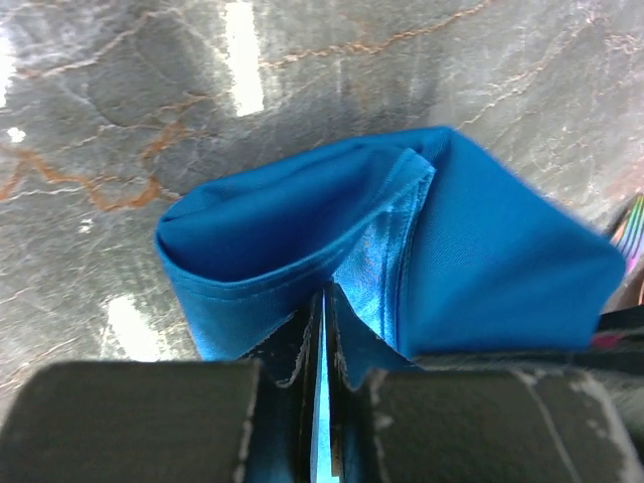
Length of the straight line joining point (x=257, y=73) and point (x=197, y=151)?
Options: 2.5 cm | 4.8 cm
2.5 cm
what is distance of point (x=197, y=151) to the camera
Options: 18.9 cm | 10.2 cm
10.2 cm
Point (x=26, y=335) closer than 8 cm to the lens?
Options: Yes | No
No
